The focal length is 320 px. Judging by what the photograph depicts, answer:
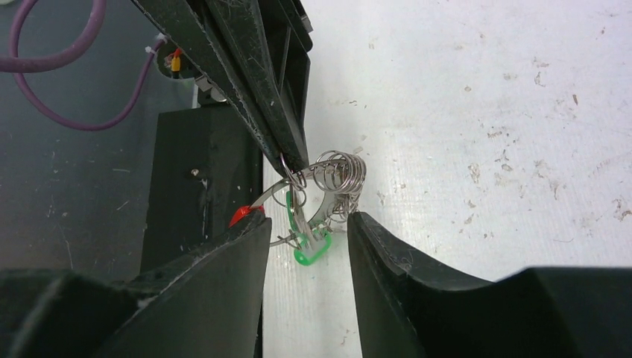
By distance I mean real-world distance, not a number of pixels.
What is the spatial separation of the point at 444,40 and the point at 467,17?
0.045m

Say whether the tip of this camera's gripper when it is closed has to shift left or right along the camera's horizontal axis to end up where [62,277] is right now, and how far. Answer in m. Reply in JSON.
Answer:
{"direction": "left", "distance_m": 0.024}

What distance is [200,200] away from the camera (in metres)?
0.367

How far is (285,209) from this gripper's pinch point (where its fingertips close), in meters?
0.202

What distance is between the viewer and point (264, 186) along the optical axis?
36.4 centimetres

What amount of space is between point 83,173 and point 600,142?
0.588 meters

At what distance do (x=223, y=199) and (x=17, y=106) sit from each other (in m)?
0.360

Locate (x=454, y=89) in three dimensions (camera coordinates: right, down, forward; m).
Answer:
(0.161, -0.101, 0.368)

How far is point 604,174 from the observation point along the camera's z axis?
31.5 centimetres

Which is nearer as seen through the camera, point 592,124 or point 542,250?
point 542,250

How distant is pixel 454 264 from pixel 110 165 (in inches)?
16.24

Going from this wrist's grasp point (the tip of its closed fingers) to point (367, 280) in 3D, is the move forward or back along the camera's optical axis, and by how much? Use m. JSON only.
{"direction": "back", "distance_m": 0.050}

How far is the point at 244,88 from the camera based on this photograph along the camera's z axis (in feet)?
0.478

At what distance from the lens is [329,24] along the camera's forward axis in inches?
16.70

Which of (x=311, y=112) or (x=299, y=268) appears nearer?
(x=299, y=268)

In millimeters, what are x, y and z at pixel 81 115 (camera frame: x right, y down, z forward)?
(-314, -84, 433)

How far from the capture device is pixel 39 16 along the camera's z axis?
0.511 meters

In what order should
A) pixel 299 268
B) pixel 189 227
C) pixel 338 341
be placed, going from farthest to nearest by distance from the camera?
pixel 189 227 → pixel 299 268 → pixel 338 341

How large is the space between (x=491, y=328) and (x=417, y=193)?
31.0 centimetres

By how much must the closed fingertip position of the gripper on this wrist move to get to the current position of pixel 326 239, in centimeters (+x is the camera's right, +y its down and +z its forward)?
(1.6, 4.3, 18.0)

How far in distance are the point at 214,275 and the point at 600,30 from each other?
493 millimetres

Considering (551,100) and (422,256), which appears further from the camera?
(551,100)

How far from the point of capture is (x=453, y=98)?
0.365 m

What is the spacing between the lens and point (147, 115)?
1.373ft

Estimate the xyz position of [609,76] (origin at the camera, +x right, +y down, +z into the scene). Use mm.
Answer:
(320, -110, 346)

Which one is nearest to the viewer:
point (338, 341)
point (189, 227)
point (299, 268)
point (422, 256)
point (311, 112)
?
point (422, 256)

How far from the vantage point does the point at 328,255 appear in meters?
0.328
